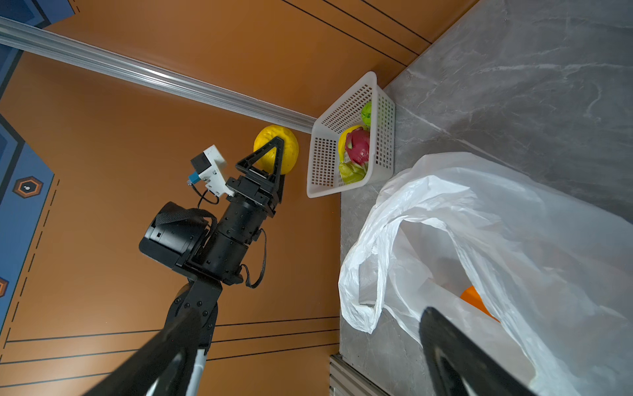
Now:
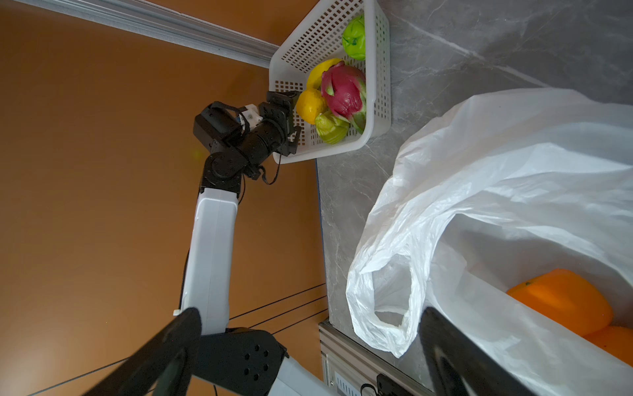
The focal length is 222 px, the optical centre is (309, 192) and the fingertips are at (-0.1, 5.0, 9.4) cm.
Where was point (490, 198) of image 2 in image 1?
[420, 211]
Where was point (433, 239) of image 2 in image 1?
[390, 238]
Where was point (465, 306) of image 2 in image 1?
[422, 301]
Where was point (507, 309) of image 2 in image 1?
[449, 302]
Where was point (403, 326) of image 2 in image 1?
[373, 306]
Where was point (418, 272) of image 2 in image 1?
[382, 262]
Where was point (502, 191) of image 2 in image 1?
[423, 205]
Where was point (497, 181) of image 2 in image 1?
[421, 200]
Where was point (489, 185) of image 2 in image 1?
[418, 203]
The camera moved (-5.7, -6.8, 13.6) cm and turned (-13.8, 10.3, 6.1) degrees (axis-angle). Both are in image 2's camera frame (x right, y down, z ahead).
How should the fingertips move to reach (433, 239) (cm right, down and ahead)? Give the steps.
Same point in image 1: (390, 238)
Lens distortion: small
Without the rotation = (390, 238) rotated by (13.8, -10.3, -6.1) degrees = (347, 177)
Disparity in x = 347 - 433 = -86 px
Pixels from centre = 347 - 309 = 38 px
Depth = (focal length * move right - pixels from centre * move ahead) / disparity = (222 * (-5.7) - 38 * 13.6) / (-86) = (-1265.4 - 516.8) / (-86) = -1782.2 / (-86) = 20.7 cm
Right of the camera ~ 11.6 cm
Down from the camera ~ 4.1 cm
From the fingertips = (right, down, depth) - fingertips = (11.6, 4.1, 20.7) - (-0.1, 5.0, 9.4) = (11.7, -0.9, 11.3) cm
Between the fingers? no
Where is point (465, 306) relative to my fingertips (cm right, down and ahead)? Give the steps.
Same point in image 1: (422, 301)
Lens distortion: small
Without the rotation = (422, 301) rotated by (13.8, -10.3, -6.1) degrees = (376, 227)
Disparity in x = 376 - 465 = -89 px
Pixels from centre = 376 - 309 = 67 px
Depth = (focal length * move right - pixels from centre * move ahead) / disparity = (222 * (-5.7) - 67 * 13.6) / (-89) = (-1265.4 - 911.2) / (-89) = -2176.6 / (-89) = 24.5 cm
Right of the camera ~ 17.2 cm
Down from the camera ~ 11.8 cm
From the fingertips = (right, down, depth) - fingertips = (17.2, 11.8, 24.5) - (-0.1, 5.0, 9.4) = (17.3, 6.8, 15.1) cm
Between the fingers? no
